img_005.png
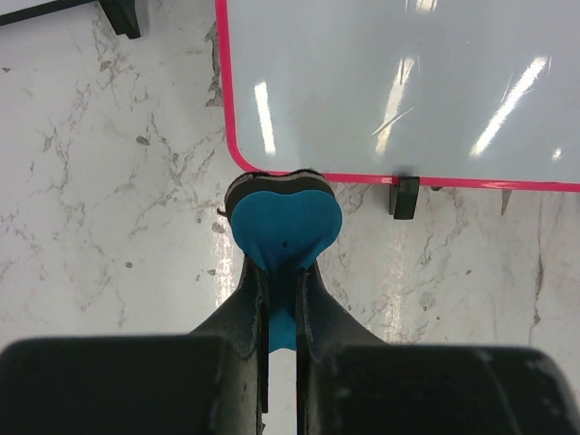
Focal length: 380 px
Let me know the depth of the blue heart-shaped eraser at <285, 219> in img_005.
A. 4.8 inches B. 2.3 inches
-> A. 4.8 inches
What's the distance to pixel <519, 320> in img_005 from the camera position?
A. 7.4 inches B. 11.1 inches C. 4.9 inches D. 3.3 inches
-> B. 11.1 inches
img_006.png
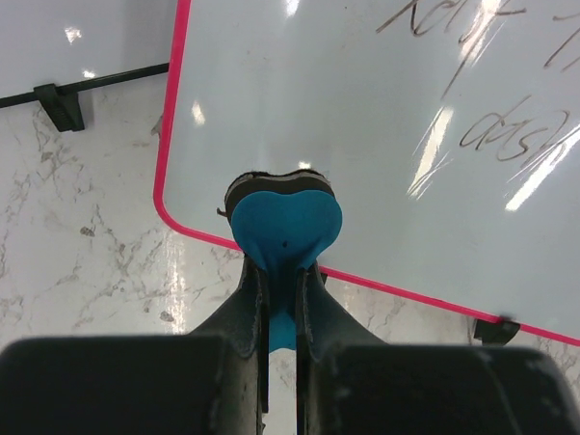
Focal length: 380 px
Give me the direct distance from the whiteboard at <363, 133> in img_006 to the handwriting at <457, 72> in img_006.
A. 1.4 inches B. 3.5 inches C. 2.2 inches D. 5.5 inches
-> C. 2.2 inches
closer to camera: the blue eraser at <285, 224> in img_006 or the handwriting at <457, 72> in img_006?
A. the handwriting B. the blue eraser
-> B. the blue eraser
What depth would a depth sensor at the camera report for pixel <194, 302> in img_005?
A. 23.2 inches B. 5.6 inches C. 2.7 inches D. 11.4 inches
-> D. 11.4 inches
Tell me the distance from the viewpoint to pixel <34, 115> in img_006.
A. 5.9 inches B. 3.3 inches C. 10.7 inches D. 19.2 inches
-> C. 10.7 inches
